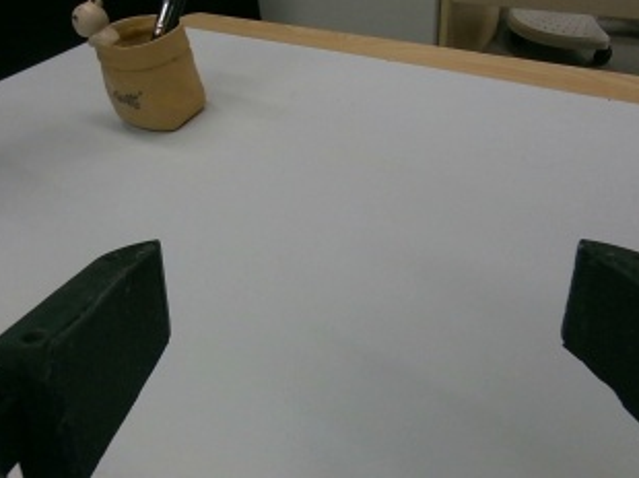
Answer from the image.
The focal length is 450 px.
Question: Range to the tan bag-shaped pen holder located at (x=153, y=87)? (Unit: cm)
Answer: 36 cm, roughly.

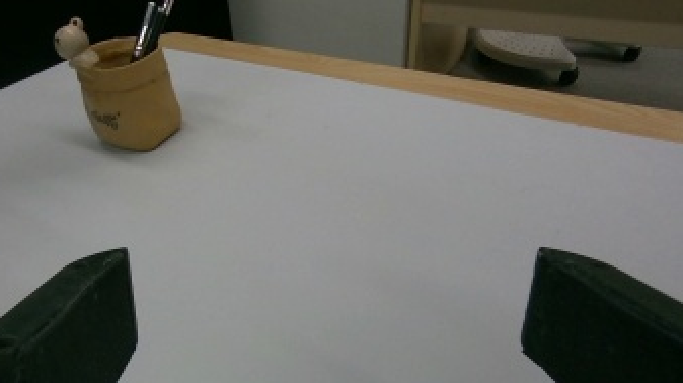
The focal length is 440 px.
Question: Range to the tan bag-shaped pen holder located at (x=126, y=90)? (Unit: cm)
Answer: 36 cm, roughly.

